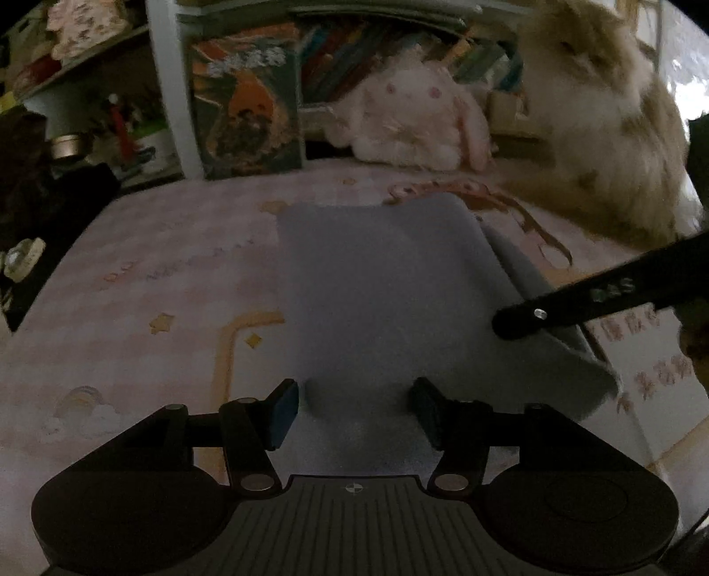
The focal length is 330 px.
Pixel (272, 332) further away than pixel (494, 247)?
yes
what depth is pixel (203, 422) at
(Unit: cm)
8.3 centimeters
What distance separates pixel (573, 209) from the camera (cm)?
34.4 centimeters
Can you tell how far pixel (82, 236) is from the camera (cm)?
38.9 centimeters
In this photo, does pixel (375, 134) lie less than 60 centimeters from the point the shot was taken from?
yes
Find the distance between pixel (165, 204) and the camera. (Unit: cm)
42.1 centimeters
